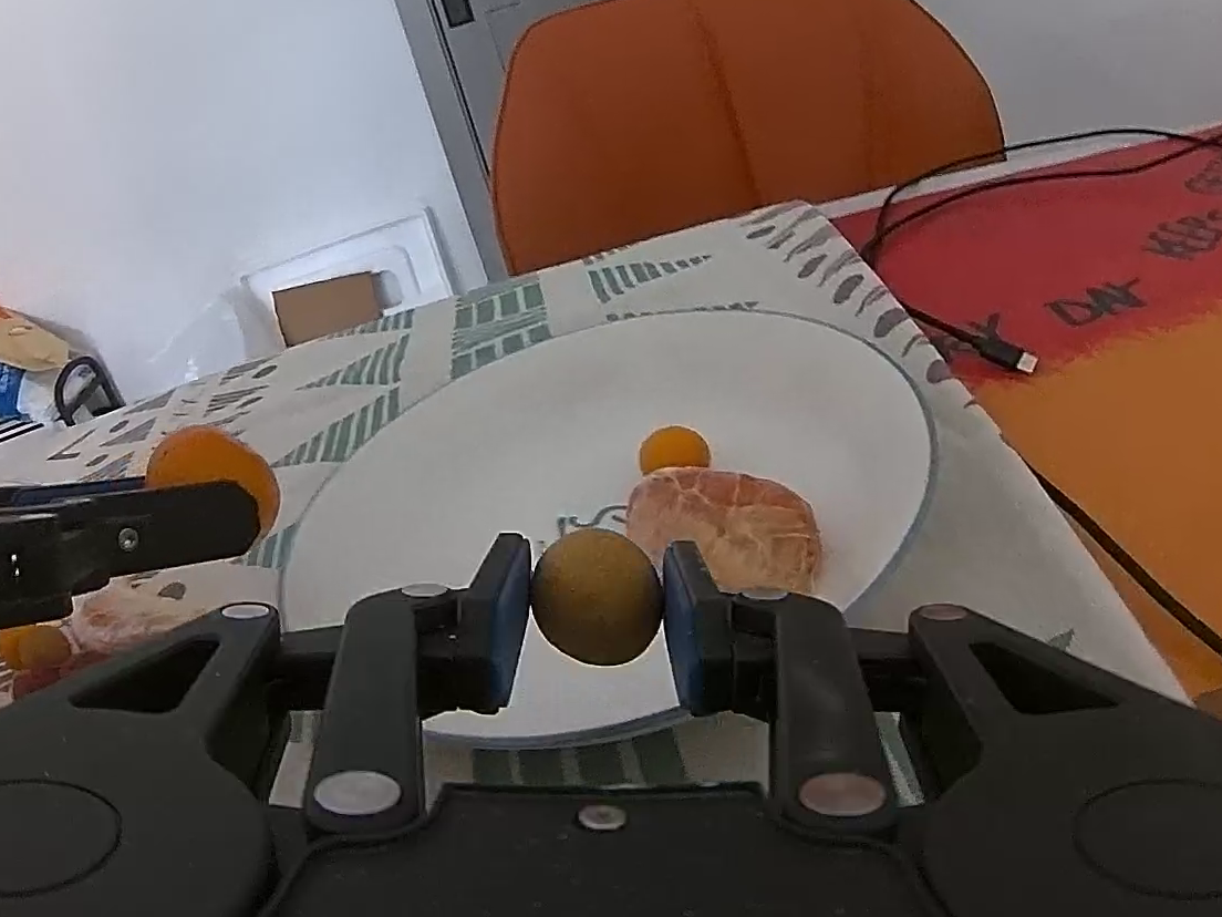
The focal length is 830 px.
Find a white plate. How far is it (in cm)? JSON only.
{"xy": [532, 444], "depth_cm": 31.7}
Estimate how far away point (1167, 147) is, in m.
0.462
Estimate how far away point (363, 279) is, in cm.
171.3
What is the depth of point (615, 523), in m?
0.278
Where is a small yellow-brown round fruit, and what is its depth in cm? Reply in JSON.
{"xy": [593, 588], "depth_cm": 12.1}
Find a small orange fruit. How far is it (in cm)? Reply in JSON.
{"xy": [674, 444], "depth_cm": 27.7}
